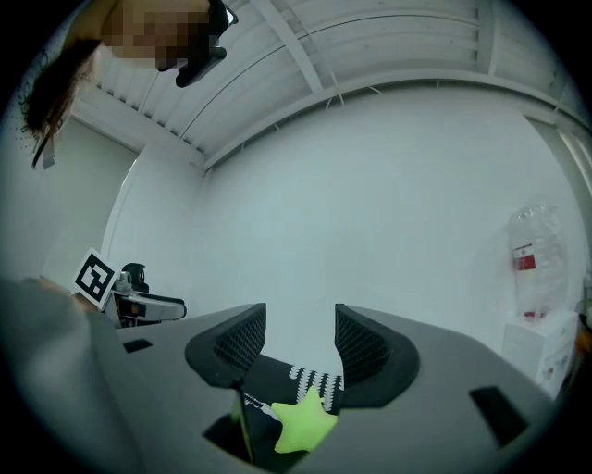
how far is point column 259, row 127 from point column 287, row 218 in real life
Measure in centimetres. ~118.9 cm
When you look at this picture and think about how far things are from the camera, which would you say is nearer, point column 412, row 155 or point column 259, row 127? Point column 412, row 155
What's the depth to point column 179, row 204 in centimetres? ~149.9 cm
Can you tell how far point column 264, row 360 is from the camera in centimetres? ~65.7 cm
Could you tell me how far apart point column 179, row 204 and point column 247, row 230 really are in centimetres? ~126.0 cm
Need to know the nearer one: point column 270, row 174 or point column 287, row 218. Point column 287, row 218
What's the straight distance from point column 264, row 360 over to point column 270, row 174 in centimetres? ~137.9 cm
